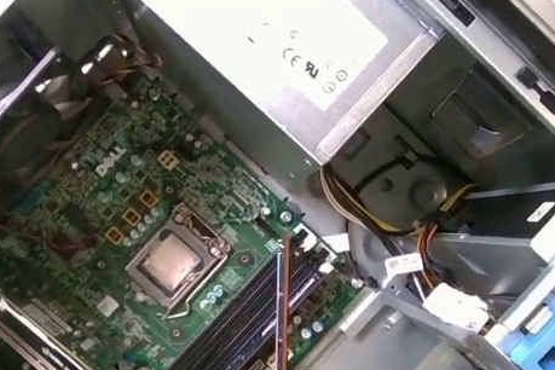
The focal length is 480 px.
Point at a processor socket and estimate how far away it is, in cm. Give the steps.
Location: (179, 258)
Opposite edges: (148, 294), (207, 225)
Apparent size = √((207 - 148)² + (294 - 225)²) = 91 px
True size ≈ 6.7 cm
Depth = focal length · true size / apparent size = 480 · 6.7 / 91 = 35.3 cm
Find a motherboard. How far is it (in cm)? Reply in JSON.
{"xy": [113, 299], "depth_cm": 35.6}
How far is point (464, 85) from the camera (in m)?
0.212
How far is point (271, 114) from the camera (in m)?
0.211
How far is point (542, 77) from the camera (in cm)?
20.2
